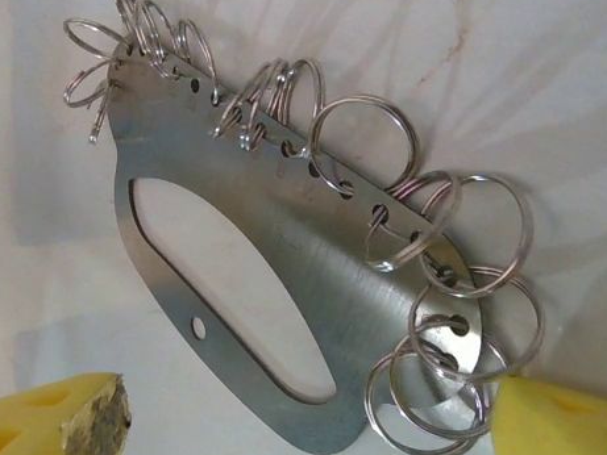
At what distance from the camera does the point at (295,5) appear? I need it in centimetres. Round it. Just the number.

12

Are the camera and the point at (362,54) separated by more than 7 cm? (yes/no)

Yes.

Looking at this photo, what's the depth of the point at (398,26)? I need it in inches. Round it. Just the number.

4

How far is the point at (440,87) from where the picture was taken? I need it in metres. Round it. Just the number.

0.10

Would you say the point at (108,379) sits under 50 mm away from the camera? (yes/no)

No.

